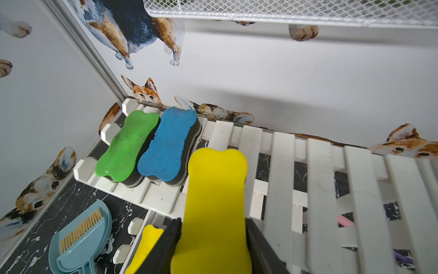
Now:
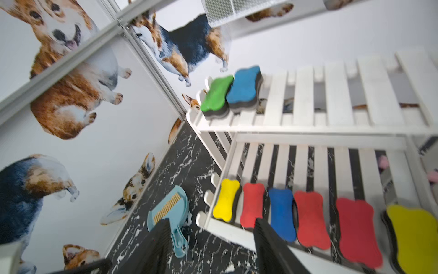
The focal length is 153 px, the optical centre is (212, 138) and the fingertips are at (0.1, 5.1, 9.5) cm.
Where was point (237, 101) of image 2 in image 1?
[152, 175]
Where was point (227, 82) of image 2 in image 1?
[148, 126]
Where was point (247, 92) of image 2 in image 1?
[168, 165]
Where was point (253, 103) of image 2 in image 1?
[176, 180]
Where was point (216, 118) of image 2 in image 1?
[122, 184]
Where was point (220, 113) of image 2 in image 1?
[128, 182]
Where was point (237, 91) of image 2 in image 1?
[155, 155]
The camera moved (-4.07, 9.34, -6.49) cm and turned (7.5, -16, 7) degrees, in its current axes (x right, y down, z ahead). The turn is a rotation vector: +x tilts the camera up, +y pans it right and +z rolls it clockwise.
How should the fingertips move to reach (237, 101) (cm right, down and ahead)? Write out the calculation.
Same point in image 1: (152, 175)
Lens distortion: small
With the camera's turn undone = (152, 175) rotated by (-7.5, 16, -7) degrees = (202, 198)
Disparity in y = 198 - 101 = 97 px
Pixels from centre = 198 - 138 = 60 px
Depth = (focal length * move down - pixels from centre * move ahead) / disparity = (153 * 9.34 - 60 * (-6.49)) / 97 = (1429.02 - (-389.4)) / 97 = 1818.42 / 97 = 18.7 cm
Right of the camera ~ 3.1 cm
Down from the camera ~ -4.2 cm
From the fingertips = (right, down, depth) - fingertips = (3.1, -4.2, 18.7) - (0.1, 5.1, 9.5) = (3.0, -9.3, 9.2) cm
Between the fingers? no
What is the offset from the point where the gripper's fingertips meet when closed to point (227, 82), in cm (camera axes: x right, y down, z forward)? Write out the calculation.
Same point in image 1: (148, 126)
Lens distortion: small
With the camera's turn undone = (148, 126) rotated by (-7.5, 16, -7) degrees = (194, 151)
Disparity in y = 151 - 82 = 69 px
Pixels from centre = 151 - 138 = 13 px
Depth = (focal length * move down - pixels from centre * move ahead) / disparity = (153 * 9.34 - 13 * (-6.49)) / 69 = (1429.02 - (-84.37)) / 69 = 1513.39 / 69 = 21.9 cm
Right of the camera ~ 2.1 cm
Down from the camera ~ -7.6 cm
From the fingertips = (right, down, depth) - fingertips = (2.1, -7.6, 21.9) - (0.1, 5.1, 9.5) = (2.0, -12.7, 12.4) cm
Between the fingers? no
